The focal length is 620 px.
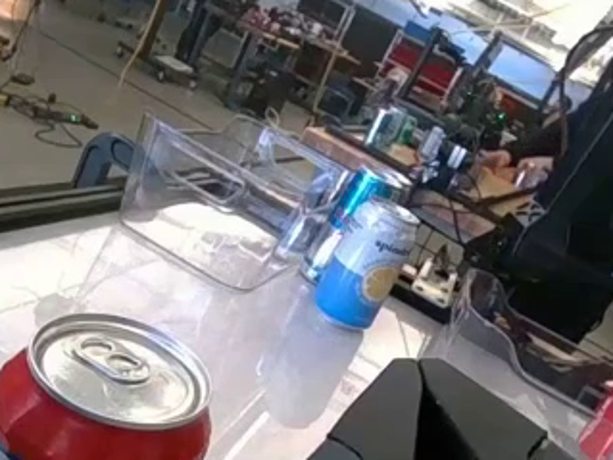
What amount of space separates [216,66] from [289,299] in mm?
3971

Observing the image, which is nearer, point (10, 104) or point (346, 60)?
point (10, 104)

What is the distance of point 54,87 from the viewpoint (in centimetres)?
373.2

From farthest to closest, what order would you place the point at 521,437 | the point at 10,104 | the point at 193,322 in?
1. the point at 10,104
2. the point at 193,322
3. the point at 521,437

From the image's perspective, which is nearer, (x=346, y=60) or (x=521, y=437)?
(x=521, y=437)

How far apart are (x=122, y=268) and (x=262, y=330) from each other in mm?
121

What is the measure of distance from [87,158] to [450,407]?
2.207 ft

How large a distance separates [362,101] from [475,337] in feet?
11.849

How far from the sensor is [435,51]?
3.792 metres

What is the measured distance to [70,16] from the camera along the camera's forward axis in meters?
4.163

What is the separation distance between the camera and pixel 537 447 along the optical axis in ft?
0.223

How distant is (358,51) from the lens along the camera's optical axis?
4.200 m

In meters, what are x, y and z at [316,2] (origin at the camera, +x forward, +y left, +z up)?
(4.211, -0.075, 1.477)

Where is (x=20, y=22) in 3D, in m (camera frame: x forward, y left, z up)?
(3.950, 1.679, 1.217)

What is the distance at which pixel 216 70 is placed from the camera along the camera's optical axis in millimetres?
4349

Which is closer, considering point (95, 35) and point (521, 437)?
point (521, 437)

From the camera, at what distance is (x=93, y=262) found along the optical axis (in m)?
0.497

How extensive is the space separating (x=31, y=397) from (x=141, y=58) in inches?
171.61

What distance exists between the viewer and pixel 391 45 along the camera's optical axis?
407.0cm

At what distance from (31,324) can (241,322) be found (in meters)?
0.163

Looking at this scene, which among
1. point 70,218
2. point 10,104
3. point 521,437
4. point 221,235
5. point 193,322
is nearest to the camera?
point 521,437

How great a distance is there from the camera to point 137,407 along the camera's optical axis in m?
0.179

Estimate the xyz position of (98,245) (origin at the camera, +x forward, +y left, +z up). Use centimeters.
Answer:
(52.9, 16.9, -1.4)
